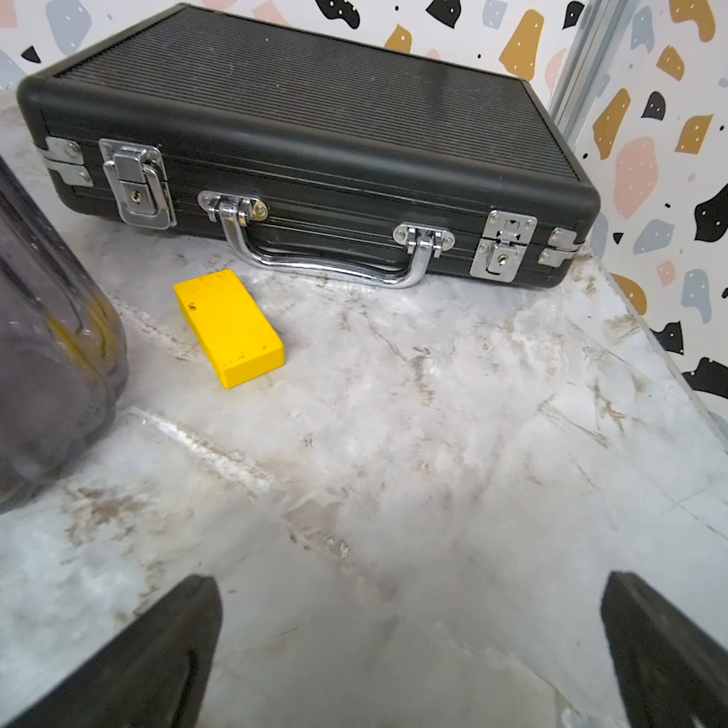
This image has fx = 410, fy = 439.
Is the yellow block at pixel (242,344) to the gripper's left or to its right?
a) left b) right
a)
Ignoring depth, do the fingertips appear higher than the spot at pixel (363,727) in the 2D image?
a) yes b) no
a)
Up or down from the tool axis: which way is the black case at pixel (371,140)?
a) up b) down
a)
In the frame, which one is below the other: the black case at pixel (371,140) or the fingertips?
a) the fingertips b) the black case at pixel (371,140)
a)
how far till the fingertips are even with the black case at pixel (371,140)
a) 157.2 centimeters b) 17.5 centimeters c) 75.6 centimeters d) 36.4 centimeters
b)
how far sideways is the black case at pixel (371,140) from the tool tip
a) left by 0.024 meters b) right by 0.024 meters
a)
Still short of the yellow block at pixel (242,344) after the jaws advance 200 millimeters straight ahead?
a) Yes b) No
b)
